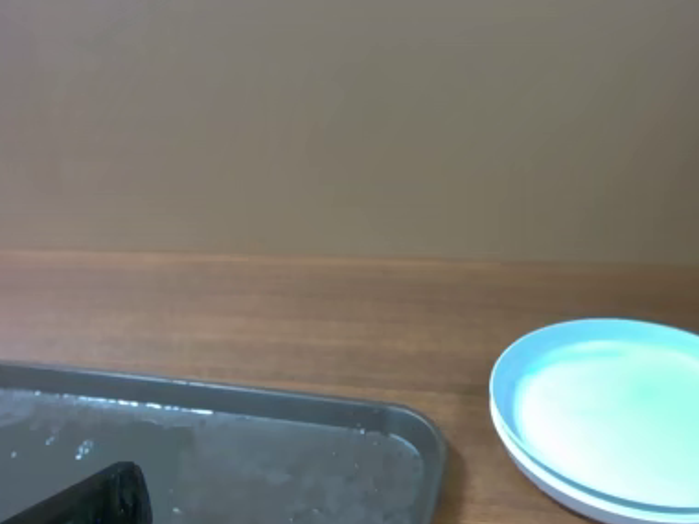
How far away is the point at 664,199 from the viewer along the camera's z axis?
0.543m

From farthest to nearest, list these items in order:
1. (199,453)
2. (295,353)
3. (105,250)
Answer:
(105,250)
(295,353)
(199,453)

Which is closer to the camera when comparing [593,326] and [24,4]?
[593,326]

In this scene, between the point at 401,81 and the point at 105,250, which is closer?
the point at 401,81

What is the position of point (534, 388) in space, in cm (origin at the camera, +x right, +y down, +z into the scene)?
(12.7, 8.7, 39.5)

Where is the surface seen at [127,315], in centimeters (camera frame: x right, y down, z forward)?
(-19.9, 4.9, 57.6)

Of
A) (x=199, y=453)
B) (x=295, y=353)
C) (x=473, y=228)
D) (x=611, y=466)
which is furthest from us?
(x=473, y=228)

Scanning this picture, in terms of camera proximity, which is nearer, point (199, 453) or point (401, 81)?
point (199, 453)

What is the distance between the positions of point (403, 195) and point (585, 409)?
30.3 cm

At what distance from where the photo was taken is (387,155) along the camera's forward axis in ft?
1.951

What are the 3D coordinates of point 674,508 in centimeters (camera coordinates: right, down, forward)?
(16.3, 12.4, 27.7)

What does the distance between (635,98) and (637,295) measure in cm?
18.0

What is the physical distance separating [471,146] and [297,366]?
0.268 m

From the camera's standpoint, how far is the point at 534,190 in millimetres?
573

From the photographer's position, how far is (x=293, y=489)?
34.8 cm

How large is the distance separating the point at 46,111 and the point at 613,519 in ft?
2.139

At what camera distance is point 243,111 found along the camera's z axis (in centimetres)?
61.3

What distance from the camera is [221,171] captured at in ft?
2.128

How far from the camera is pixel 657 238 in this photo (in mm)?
561

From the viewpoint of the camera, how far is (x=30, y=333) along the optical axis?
55.9 centimetres

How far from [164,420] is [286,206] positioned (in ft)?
0.941

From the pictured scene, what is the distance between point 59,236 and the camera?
0.736 m
